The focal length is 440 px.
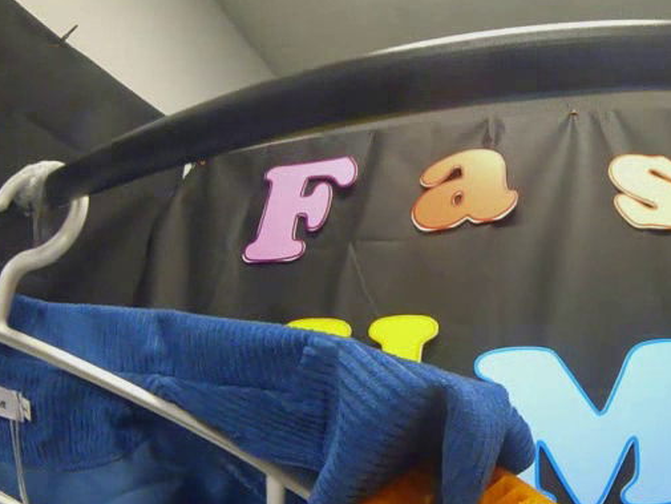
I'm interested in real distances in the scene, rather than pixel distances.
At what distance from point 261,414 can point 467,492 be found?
0.07m

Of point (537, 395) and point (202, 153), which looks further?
point (537, 395)

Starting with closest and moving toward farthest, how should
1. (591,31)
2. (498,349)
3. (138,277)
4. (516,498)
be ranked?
(591,31) < (516,498) < (498,349) < (138,277)

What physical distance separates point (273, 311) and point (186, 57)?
1.78 meters

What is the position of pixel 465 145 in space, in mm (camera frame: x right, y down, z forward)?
(293, -284, 932)

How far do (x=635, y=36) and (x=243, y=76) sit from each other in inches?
101.79

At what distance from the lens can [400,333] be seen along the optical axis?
2.284ft

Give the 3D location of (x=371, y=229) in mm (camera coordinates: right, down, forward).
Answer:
(73, -53, 877)

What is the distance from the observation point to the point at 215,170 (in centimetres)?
123.5

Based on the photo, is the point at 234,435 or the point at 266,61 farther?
the point at 266,61

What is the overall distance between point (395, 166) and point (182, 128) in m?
0.90

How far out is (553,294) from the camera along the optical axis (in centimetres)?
60.2

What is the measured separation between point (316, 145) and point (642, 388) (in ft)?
3.27

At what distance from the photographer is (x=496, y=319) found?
0.63 m

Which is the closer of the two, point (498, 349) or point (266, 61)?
point (498, 349)

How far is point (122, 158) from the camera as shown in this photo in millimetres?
132

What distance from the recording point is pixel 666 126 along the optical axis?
0.73m

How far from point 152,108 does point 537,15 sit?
1.77 meters

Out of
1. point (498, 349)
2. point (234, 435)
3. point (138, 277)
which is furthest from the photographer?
point (138, 277)

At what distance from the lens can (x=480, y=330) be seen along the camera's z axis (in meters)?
0.63

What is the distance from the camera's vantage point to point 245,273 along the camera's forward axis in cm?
94.4

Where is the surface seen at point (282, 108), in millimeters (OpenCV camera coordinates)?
(-14, -38, 97)

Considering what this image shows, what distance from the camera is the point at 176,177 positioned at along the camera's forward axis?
1.25 meters
